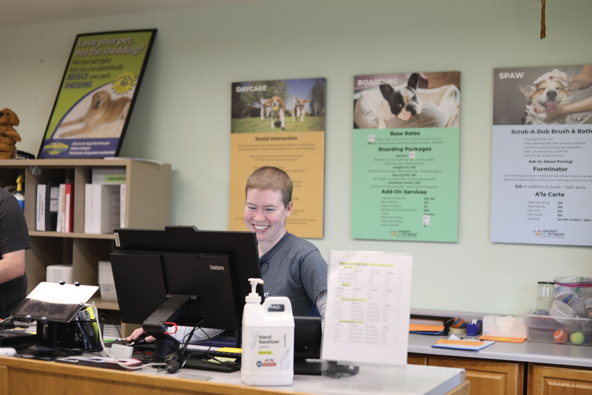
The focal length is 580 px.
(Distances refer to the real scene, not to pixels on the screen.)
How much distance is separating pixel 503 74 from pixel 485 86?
104mm

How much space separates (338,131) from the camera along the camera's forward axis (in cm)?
319

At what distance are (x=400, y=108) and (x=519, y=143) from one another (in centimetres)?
62

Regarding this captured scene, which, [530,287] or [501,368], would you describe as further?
[530,287]

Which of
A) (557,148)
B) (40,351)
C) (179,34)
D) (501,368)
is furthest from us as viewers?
(179,34)

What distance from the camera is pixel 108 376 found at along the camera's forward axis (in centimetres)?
139

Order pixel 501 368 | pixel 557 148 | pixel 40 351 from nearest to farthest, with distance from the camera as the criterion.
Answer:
pixel 40 351 → pixel 501 368 → pixel 557 148

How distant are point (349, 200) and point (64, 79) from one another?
198 cm

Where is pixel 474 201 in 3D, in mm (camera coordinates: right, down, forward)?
(903, 18, 2953)

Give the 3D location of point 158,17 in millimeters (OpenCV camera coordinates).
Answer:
(-839, -1103, 3568)

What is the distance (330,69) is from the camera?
3.23m

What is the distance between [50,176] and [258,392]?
270cm

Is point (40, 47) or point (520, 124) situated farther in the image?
point (40, 47)

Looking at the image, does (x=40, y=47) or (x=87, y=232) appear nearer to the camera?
(x=87, y=232)

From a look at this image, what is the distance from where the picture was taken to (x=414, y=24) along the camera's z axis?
308 cm

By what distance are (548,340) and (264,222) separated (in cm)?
154

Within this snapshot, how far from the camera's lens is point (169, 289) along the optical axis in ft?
5.30

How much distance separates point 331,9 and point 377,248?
1343 millimetres

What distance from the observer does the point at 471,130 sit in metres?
2.97

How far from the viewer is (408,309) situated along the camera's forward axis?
1319 mm

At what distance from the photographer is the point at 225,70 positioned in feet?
11.3

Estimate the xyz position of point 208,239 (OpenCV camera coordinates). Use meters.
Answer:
(-0.23, 0.11, 1.55)

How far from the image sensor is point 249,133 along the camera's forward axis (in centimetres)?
335
